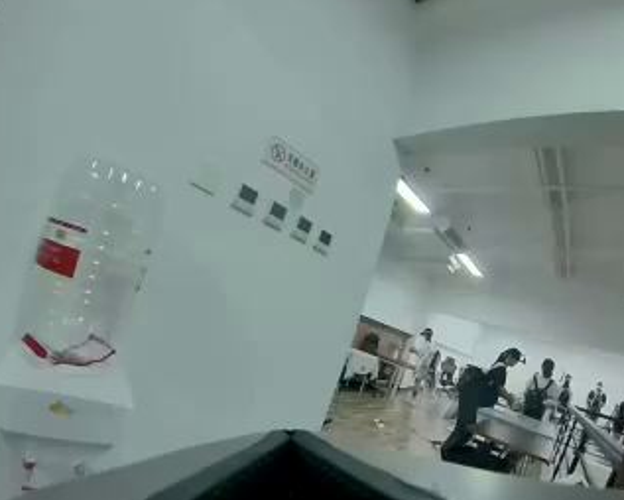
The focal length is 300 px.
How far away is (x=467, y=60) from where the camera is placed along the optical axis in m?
1.45

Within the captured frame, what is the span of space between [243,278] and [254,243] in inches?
5.20

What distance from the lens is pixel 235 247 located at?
3.222 ft

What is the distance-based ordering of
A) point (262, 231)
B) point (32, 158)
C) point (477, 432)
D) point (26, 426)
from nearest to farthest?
point (26, 426) < point (32, 158) < point (262, 231) < point (477, 432)

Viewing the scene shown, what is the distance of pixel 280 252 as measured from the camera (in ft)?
3.63

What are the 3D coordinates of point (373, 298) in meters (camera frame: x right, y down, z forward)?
(1.004, 0.777, 4.783)

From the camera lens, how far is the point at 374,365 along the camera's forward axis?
4.84 meters

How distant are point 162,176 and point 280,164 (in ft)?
1.44

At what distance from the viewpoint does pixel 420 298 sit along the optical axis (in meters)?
5.50

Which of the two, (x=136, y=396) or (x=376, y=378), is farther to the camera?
(x=376, y=378)

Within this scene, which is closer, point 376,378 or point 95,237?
point 95,237

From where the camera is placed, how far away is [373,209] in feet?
4.84

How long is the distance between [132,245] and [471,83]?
65.46 inches

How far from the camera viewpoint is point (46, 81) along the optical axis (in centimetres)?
57.6

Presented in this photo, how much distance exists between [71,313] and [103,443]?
28.9 centimetres

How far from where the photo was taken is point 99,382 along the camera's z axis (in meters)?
0.52

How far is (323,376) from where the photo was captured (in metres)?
1.29

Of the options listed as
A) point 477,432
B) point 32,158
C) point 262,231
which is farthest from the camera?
point 477,432

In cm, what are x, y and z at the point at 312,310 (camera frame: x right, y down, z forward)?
(0.1, 25.1, 122.4)

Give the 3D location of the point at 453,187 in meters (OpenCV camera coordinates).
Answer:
(1.981, -0.896, 4.019)

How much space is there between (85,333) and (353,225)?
1.13 m

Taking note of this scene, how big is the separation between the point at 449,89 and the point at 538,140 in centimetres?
53.2
